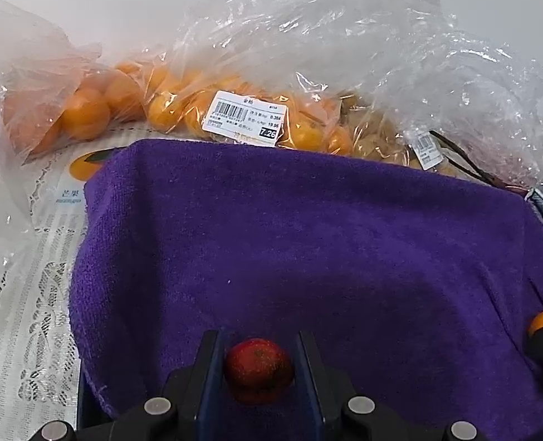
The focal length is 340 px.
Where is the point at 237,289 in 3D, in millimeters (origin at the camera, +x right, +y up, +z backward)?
(-16, -33, -161)

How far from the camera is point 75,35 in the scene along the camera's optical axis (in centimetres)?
25.7

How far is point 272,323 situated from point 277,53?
0.234 metres

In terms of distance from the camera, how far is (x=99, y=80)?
24.1 cm

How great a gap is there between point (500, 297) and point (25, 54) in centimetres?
33.3

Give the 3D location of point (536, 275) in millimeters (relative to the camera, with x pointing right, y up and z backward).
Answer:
(221, -39, -218)

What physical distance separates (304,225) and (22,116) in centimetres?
18.9

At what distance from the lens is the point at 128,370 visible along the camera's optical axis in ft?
0.341

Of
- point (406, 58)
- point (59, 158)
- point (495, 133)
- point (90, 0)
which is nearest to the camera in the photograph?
point (59, 158)

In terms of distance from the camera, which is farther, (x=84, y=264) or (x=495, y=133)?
(x=495, y=133)

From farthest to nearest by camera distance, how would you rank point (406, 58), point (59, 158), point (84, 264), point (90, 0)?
point (406, 58) → point (90, 0) → point (59, 158) → point (84, 264)

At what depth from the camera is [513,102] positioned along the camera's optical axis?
342 mm

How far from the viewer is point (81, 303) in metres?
0.104

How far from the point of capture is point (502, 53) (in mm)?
293

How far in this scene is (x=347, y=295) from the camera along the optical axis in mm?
173

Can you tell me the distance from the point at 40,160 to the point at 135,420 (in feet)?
0.702

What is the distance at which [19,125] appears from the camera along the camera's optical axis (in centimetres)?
16.3

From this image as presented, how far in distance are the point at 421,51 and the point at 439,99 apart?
0.178 feet

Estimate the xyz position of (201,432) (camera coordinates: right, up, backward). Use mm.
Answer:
(-16, -48, -65)

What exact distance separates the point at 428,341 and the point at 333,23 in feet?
0.921

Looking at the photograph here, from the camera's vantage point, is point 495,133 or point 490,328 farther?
point 495,133

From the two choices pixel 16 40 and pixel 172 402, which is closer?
pixel 172 402

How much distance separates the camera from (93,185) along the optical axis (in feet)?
0.560
